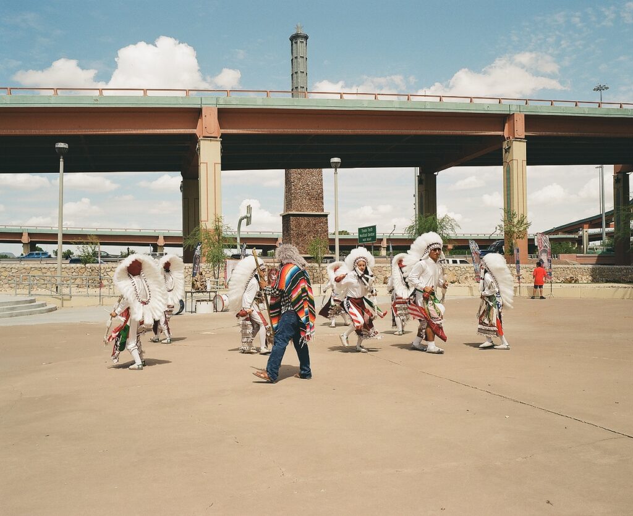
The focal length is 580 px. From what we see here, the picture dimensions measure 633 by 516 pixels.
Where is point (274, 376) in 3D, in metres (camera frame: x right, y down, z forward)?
(-0.53, 1.50, 7.34)

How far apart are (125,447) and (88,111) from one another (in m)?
32.6

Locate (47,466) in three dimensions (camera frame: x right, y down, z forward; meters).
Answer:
(-2.01, 1.56, 4.33)

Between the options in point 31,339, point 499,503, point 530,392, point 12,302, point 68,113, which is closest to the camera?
point 499,503

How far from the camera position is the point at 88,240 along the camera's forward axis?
74312 millimetres

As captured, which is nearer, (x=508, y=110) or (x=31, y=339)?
(x=31, y=339)

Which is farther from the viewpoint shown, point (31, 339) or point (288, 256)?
point (31, 339)

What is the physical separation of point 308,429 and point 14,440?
2543 millimetres

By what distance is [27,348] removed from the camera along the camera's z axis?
10.9 m

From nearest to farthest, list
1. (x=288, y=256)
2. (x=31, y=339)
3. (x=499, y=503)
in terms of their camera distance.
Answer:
(x=499, y=503)
(x=288, y=256)
(x=31, y=339)

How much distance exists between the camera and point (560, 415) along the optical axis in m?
5.62

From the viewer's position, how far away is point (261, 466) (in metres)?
4.30

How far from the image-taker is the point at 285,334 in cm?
765

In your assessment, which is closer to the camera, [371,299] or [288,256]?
[288,256]

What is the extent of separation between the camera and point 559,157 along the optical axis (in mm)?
51000

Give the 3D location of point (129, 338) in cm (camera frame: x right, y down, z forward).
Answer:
(-282, 122, 876)

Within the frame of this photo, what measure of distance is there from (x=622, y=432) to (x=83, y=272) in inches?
1527

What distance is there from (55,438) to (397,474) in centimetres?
301

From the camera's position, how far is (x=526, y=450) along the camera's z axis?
4.55m

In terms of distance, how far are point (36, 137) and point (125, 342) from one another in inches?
1289

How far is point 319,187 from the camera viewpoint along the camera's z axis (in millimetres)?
55625

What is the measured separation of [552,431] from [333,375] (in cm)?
341

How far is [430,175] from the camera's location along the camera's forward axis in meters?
50.1
